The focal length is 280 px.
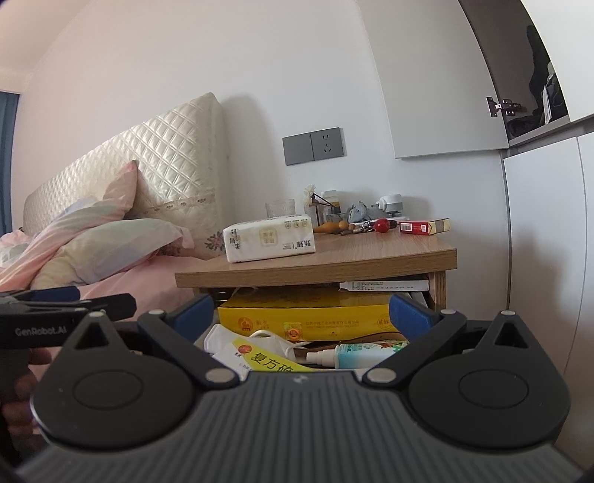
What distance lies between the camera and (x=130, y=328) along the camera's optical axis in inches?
2.82

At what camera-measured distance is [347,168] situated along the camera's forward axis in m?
0.732

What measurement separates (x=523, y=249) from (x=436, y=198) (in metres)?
0.284

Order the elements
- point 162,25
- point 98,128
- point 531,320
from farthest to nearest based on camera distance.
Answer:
point 98,128 > point 162,25 > point 531,320

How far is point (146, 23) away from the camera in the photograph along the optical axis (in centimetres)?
85.6

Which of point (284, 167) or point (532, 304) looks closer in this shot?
point (532, 304)

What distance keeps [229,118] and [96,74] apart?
0.976m

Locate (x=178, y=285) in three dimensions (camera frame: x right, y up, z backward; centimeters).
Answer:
(-18.7, -8.4, -38.4)

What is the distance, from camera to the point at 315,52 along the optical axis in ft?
2.327

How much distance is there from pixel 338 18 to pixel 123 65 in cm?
96.9

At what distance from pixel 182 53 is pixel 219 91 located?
28.5cm

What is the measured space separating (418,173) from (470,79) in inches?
12.86

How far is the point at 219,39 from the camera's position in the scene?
2.561ft

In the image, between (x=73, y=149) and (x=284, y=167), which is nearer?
(x=284, y=167)

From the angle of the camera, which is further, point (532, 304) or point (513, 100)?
point (513, 100)

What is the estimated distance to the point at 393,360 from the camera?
6.2 cm

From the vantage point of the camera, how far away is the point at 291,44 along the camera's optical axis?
72.2cm

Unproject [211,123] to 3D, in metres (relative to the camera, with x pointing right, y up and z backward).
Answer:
(-0.267, 0.314, -0.743)

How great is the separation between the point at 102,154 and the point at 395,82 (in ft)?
3.499

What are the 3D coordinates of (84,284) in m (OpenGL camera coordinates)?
(-0.431, -0.107, -0.415)

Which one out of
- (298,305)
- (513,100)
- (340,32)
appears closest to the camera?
(298,305)

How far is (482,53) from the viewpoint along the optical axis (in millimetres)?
545

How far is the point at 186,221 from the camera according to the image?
0.718 metres
